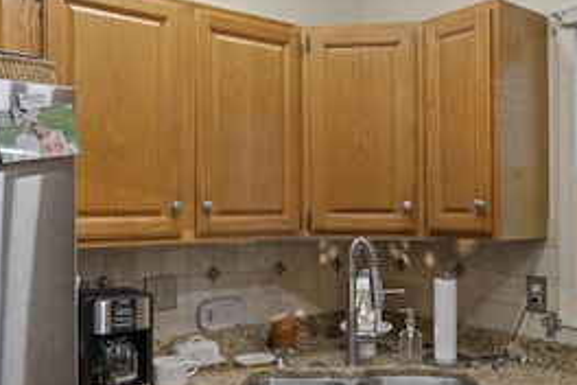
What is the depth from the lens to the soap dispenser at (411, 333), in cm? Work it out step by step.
Opposite edges: (410, 307), (410, 359)
True size parallel to the image plane ~ 19.0 cm
Size in pixels = 359 - 307 = 52 px
Focal length ~ 650 px
Depth = focal length * true size / size in pixels = 650 * 19.0 / 52 = 237.5 cm
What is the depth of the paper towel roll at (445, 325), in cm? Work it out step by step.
Opposite edges: (445, 274), (445, 365)
True size parallel to the image plane ~ 31.2 cm
Size in pixels = 365 - 274 = 91 px
Depth = focal length * true size / size in pixels = 650 * 31.2 / 91 = 222.9 cm
